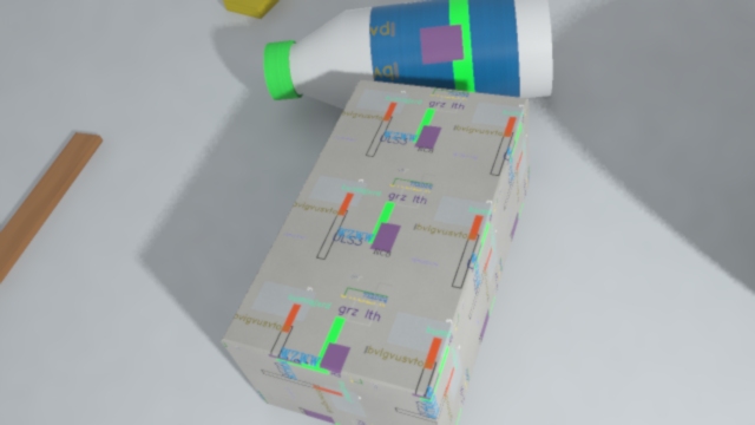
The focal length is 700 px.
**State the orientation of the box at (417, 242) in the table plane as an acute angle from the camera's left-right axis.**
70°

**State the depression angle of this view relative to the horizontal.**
50°

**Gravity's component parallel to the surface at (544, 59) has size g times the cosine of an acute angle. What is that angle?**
21°

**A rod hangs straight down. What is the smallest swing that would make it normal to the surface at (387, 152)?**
0°

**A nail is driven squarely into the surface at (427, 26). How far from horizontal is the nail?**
68°

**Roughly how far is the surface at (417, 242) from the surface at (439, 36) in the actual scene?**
12.3 cm

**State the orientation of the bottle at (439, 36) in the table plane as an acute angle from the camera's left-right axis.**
3°

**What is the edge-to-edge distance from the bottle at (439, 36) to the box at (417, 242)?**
1.8 cm

